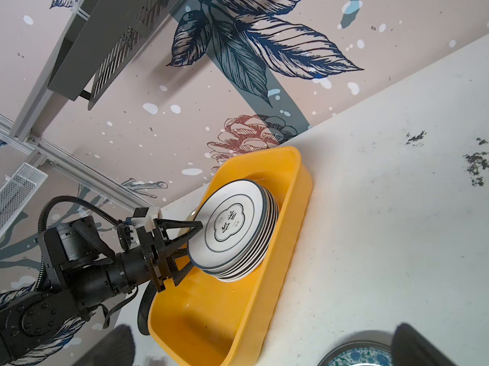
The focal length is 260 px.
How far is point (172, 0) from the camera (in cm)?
30.5
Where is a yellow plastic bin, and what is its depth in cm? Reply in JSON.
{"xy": [208, 318], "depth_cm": 47.2}
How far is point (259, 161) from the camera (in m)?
0.528
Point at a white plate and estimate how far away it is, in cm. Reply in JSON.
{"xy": [232, 213], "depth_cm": 51.3}
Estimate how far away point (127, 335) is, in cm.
9.0
